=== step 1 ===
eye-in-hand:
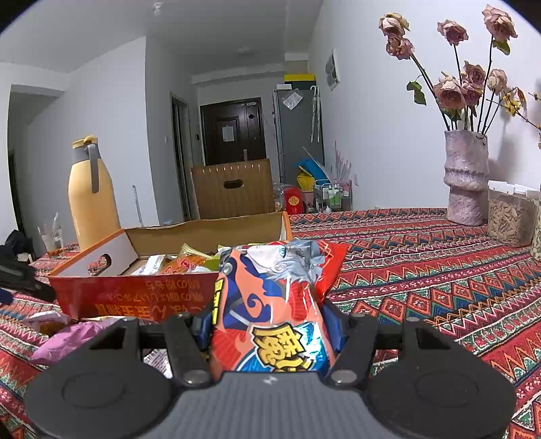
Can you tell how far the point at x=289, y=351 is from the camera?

Around 9.1cm.

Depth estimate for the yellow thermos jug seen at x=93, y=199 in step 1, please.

Around 51.7cm.

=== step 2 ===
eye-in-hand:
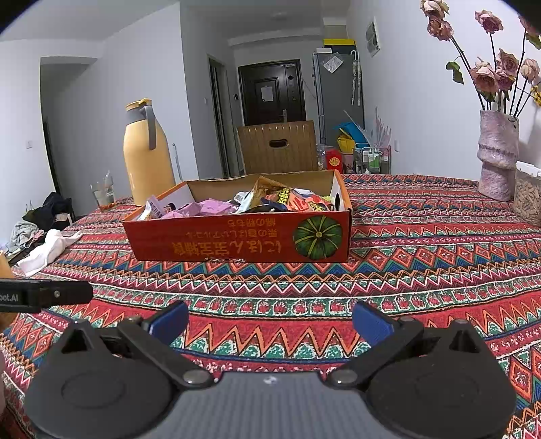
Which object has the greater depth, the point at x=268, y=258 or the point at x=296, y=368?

The point at x=268, y=258.

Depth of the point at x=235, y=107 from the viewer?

Around 404.5cm.

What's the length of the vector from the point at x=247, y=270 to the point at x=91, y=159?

Around 380.5cm.

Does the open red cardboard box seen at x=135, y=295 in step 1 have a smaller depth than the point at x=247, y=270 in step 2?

Yes.

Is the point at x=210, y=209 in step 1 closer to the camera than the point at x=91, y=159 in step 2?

Yes.

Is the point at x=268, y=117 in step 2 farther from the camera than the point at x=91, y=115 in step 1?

Yes.

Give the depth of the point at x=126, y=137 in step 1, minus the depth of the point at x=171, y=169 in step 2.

167.4cm.

